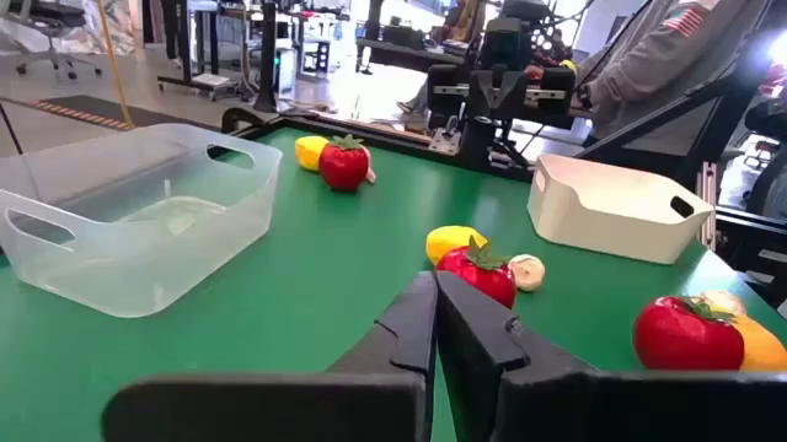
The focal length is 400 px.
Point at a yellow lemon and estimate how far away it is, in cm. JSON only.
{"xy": [449, 237], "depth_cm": 38.9}
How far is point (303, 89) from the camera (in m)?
4.64
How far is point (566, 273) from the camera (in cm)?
44.4
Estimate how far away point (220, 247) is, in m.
0.34
